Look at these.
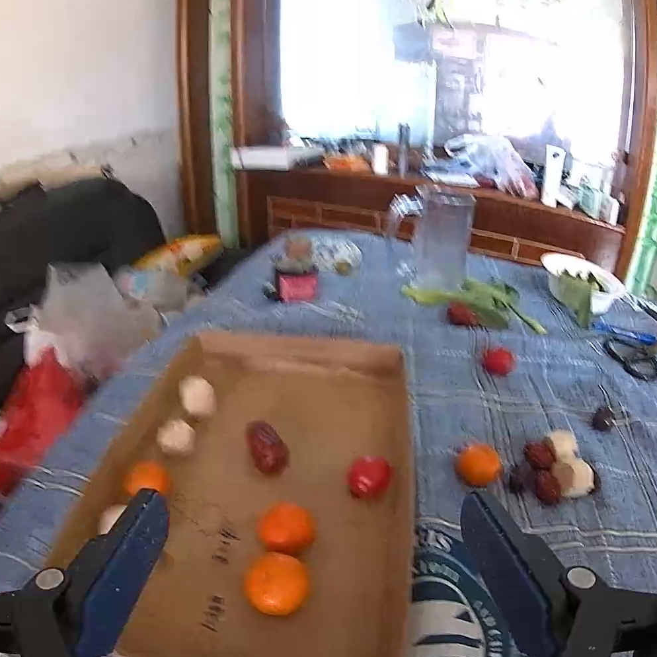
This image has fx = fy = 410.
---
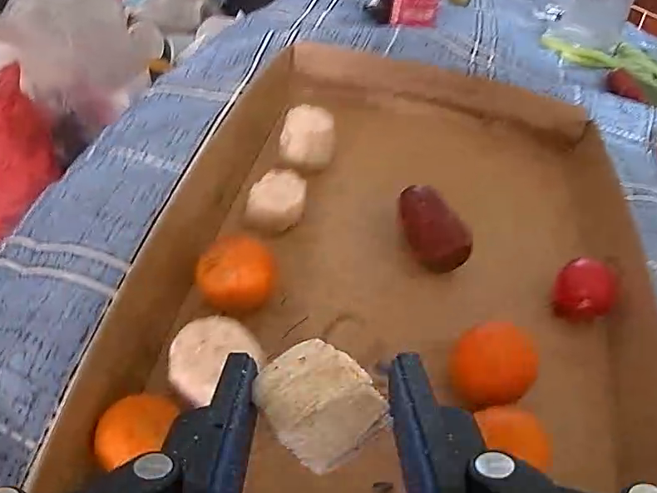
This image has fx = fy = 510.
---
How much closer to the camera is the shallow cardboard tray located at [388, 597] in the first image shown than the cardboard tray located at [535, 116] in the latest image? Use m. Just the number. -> 0.088
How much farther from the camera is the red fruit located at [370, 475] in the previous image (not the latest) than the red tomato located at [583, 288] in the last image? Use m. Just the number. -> 0.061
